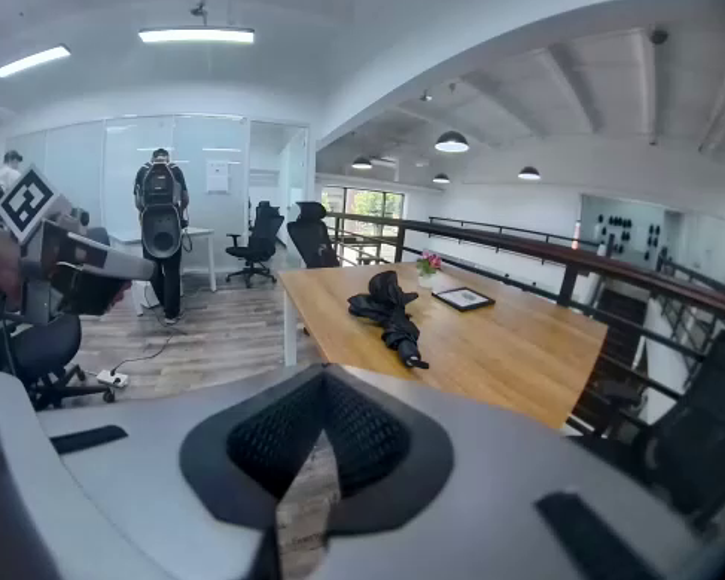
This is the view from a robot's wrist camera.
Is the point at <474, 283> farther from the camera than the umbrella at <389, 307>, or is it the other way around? the point at <474, 283>
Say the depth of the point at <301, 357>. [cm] 157.1 centimeters
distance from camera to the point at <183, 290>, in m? 2.213 meters
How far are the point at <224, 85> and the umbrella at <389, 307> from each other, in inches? 148.2 inches
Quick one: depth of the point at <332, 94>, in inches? 97.3 inches
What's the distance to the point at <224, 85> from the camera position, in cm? 198.8 centimeters
